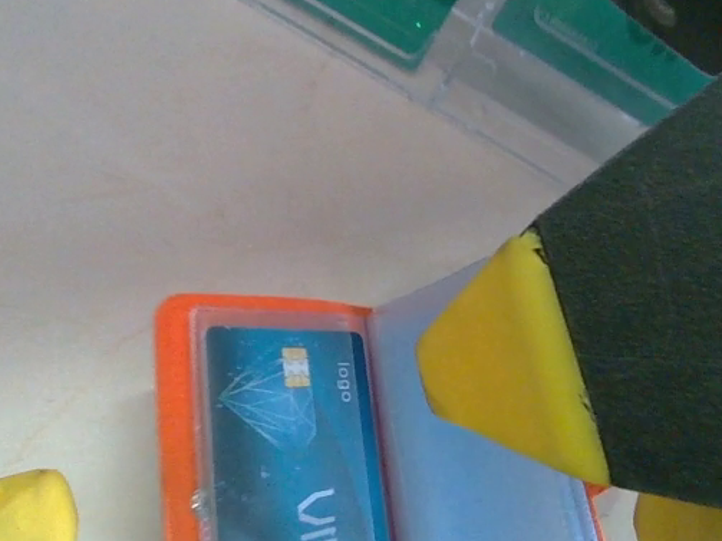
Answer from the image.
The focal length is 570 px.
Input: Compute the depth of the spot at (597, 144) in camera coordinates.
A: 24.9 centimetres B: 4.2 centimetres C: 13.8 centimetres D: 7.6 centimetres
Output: A
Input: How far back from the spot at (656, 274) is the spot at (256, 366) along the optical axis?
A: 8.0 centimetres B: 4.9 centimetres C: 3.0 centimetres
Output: A
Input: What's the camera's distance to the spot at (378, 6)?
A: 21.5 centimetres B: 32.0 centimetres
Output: A
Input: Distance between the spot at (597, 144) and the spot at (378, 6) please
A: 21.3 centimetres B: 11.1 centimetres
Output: B
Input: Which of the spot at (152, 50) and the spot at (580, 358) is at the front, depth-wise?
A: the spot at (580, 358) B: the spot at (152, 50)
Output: A
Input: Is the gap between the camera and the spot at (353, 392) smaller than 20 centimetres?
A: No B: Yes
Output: B
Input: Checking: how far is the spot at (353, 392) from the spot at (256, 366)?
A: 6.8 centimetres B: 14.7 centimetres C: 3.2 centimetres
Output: C
